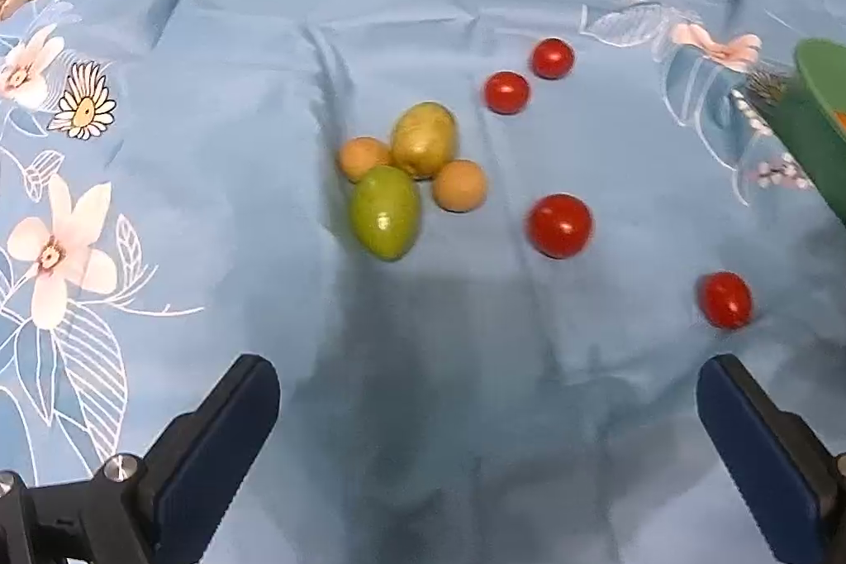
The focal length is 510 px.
Pushing the blue flowered cloth at (x=491, y=531) to the green mango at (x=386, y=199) moves it, in depth from the camera, farther
Sliding the blue flowered cloth at (x=491, y=531) over to the green mango would move it in the image in this vertical direction: up.
